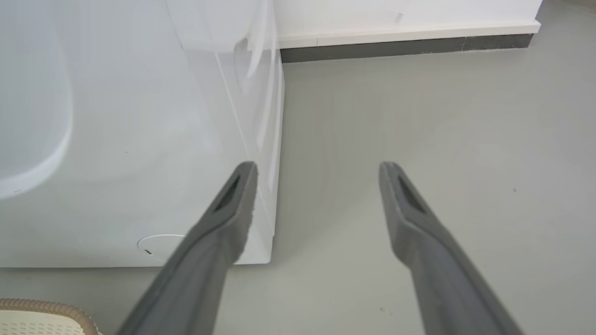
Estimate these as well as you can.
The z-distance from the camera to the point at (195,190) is 0.324 m.
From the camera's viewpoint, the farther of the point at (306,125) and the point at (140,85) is the point at (306,125).
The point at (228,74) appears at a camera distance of 0.299 m.
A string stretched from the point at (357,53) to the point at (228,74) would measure 0.623 m.
